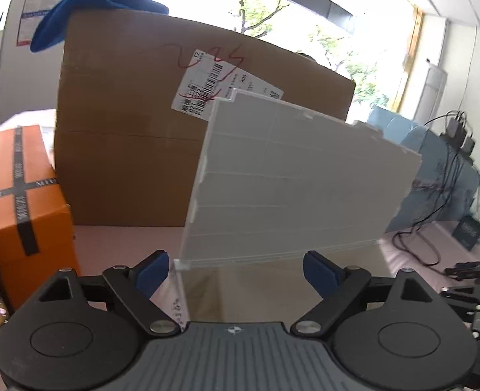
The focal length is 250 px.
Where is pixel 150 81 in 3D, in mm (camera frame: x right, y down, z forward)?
(-99, -127, 244)

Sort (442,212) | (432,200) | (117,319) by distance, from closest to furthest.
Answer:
1. (117,319)
2. (432,200)
3. (442,212)

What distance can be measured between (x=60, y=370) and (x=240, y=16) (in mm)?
3871

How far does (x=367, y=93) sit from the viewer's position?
3429 millimetres

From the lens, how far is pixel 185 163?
0.316m

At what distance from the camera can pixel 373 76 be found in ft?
10.694

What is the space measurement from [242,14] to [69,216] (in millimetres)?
3779

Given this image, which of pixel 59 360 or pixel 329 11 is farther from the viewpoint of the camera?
pixel 329 11

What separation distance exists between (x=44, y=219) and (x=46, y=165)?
10.4cm

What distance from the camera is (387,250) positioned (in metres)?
0.483

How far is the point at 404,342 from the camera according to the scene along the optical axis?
1.85 inches

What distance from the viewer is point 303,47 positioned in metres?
3.410

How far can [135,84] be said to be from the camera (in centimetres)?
23.8

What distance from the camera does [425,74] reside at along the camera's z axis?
5.750 feet

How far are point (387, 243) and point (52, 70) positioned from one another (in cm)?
185.5

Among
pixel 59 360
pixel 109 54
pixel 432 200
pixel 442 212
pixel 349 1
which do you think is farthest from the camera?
pixel 349 1

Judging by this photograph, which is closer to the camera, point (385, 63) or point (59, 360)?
point (59, 360)

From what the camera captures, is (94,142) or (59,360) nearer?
(59,360)

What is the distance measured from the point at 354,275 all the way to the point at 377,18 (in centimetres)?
431.0

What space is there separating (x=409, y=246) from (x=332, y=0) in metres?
4.241

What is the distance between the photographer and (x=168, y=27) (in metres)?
0.219

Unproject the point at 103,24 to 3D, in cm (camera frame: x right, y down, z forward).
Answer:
(-14.3, -18.2, 18.7)

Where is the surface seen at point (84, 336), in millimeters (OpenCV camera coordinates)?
(-42, 38, 49)
